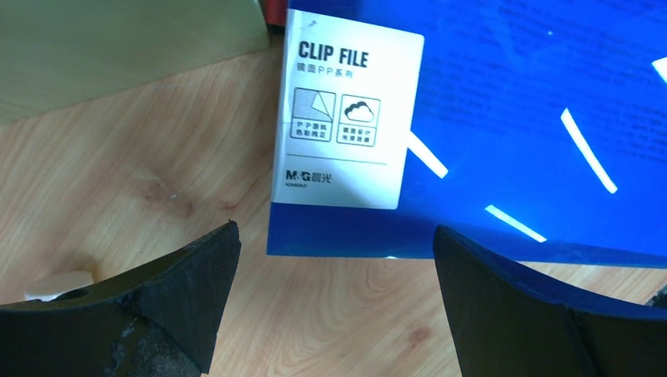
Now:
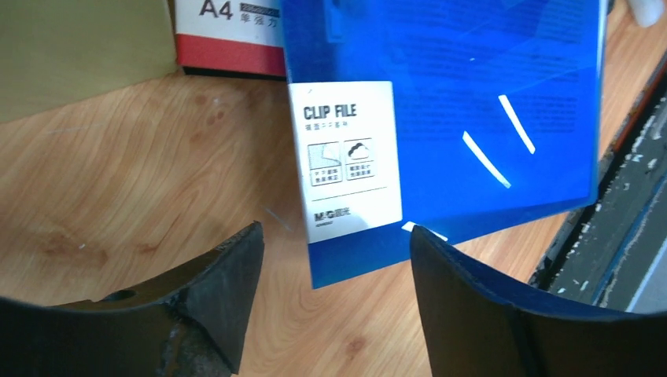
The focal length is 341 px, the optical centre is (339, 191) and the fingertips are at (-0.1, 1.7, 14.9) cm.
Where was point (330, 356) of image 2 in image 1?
[391, 340]
